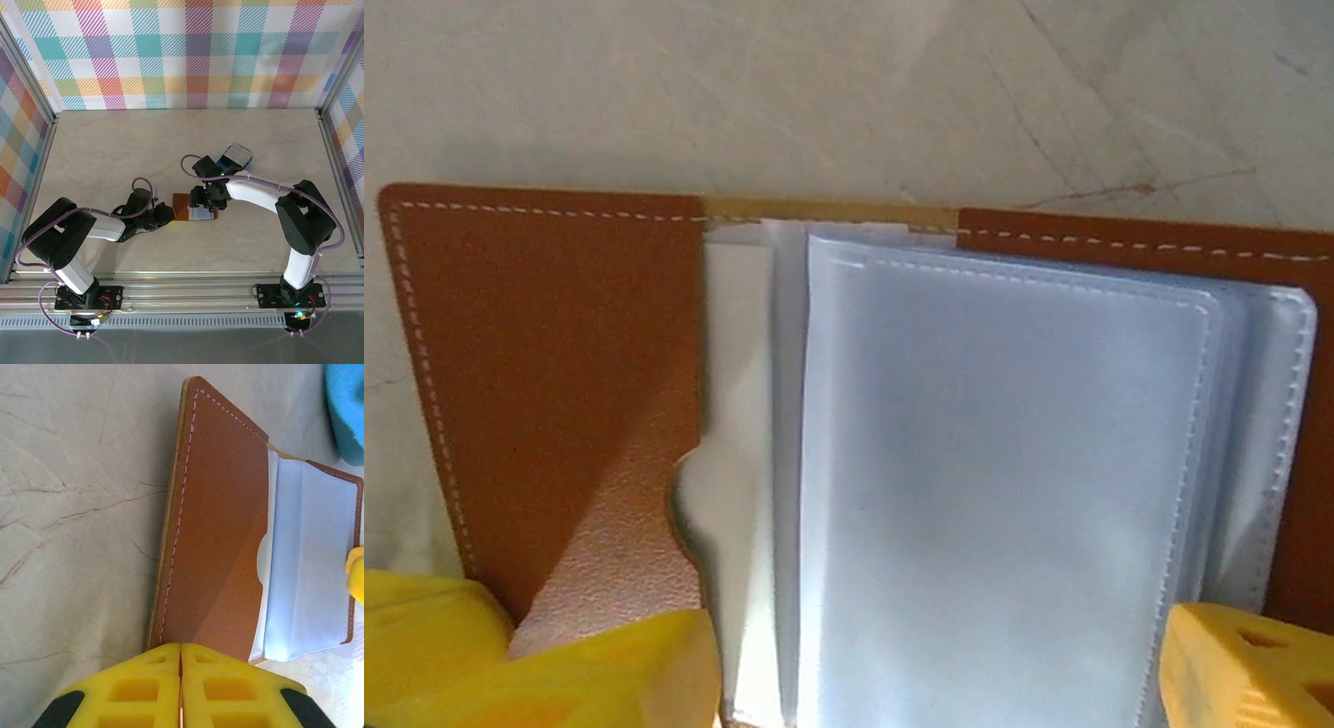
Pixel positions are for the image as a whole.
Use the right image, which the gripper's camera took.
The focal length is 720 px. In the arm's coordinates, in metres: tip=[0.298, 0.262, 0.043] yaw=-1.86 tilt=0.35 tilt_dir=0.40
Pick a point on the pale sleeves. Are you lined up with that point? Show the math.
Pale sleeves: at (1008, 521)
Where the gripper would land: (953, 611)
Offset right in the image ≈ 0.008 m
Offset up in the image ≈ 0.015 m
Image right, in the arm's axes = (cos(yaw), sin(yaw)) = (cos(-1.86), sin(-1.86)) = (-0.285, -0.958)
Image up, in the arm's axes = (-sin(yaw), cos(yaw)) = (0.958, -0.285)
Move = offset right × image right + offset up × image up = 0.008 × (-0.285, -0.958) + 0.015 × (0.958, -0.285) = (0.012, -0.012) m
Goal = tip + move = (0.298, 0.262) + (0.012, -0.012) = (0.310, 0.250) m
Length of the move = √(0.012² + (-0.012)²) = 0.017 m
Lined up (within 0.02 m)? 0.017 < 0.02, so yes
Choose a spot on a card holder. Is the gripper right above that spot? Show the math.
Card holder: at (549, 374)
Where the gripper would land: (953, 611)
Offset right in the image ≈ -0.074 m
Offset up in the image ≈ 0.030 m
Image right, in the arm's axes = (cos(yaw), sin(yaw)) = (cos(-1.86), sin(-1.86)) = (-0.285, -0.958)
Image up, in the arm's axes = (-sin(yaw), cos(yaw)) = (0.958, -0.285)
Move = offset right × image right + offset up × image up = -0.074 × (-0.285, -0.958) + 0.030 × (0.958, -0.285) = (0.050, 0.062) m
Goal = tip + move = (0.298, 0.262) + (0.050, 0.062) = (0.348, 0.324) m
Length of the move = √(0.050² + 0.062²) = 0.080 m
Lined up (within 0.02 m)? 0.080 ≥ 0.02, so no
